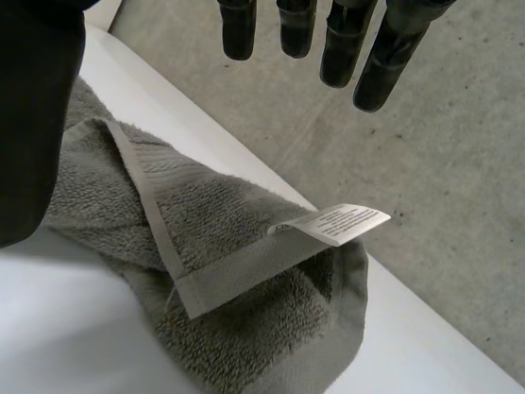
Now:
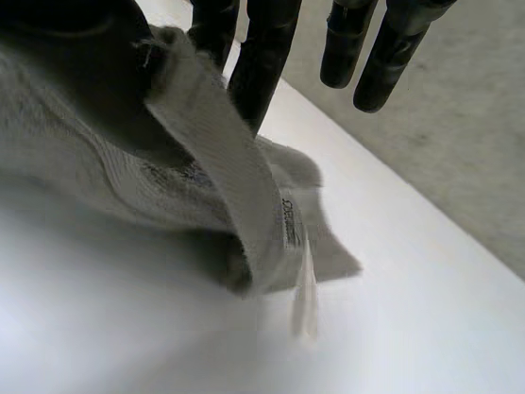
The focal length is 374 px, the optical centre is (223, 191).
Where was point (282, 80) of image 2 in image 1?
[234, 139]
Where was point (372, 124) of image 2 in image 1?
[341, 196]
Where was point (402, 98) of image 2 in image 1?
[377, 169]
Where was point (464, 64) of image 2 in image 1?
[446, 137]
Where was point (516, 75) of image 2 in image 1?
[504, 153]
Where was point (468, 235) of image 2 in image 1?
[461, 334]
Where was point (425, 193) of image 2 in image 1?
[406, 280]
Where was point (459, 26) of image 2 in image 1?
[439, 96]
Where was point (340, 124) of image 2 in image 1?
[303, 194]
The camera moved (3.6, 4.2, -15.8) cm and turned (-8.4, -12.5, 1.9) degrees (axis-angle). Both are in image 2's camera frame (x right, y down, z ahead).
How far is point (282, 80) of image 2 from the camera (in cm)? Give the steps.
In image 1: (234, 139)
Lens distortion: small
Corrected for the turn = (234, 139) rotated by (8.4, 12.5, -1.9) degrees = (317, 77)
Parallax in x = 317 - 282 = 35 px
Pixels from centre = 317 - 223 = 94 px
Depth = (focal length * move right - pixels from centre * move ahead) / parallax = (374 * 3.6 - 94 * (-15.8)) / 35 = (1346.4 - (-1485.2)) / 35 = 2831.6 / 35 = 80.9 cm
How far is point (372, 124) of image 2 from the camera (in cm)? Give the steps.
In image 1: (341, 196)
Lens distortion: small
Corrected for the turn = (341, 196) rotated by (8.4, 12.5, -1.9) degrees = (440, 132)
Parallax in x = 440 - 372 = 68 px
Pixels from centre = 440 - 223 = 217 px
Depth = (focal length * move right - pixels from centre * move ahead) / parallax = (374 * 3.6 - 217 * (-15.8)) / 68 = (1346.4 - (-3428.6)) / 68 = 4775 / 68 = 70.2 cm
